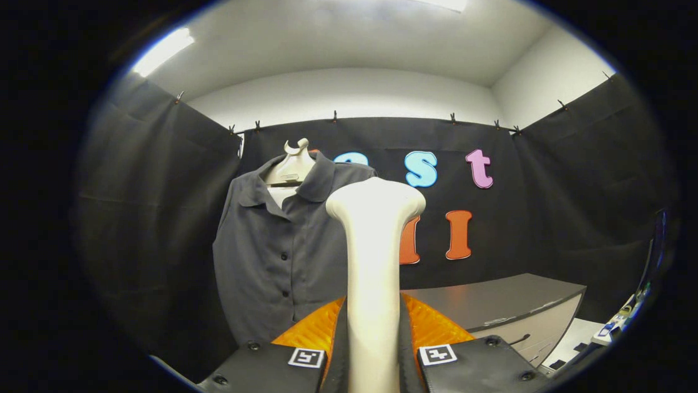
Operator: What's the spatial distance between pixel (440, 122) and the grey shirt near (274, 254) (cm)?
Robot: approx 140.8 centimetres
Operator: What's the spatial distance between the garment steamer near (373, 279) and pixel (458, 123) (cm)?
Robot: approx 155.7 centimetres
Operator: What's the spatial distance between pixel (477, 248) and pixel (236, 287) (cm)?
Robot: approx 123.6 centimetres
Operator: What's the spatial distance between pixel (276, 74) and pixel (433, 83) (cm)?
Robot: approx 190.4 centimetres
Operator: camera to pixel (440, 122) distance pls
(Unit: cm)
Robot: 128.2 centimetres or so.
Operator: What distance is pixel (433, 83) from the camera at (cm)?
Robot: Close to 185.7 centimetres.
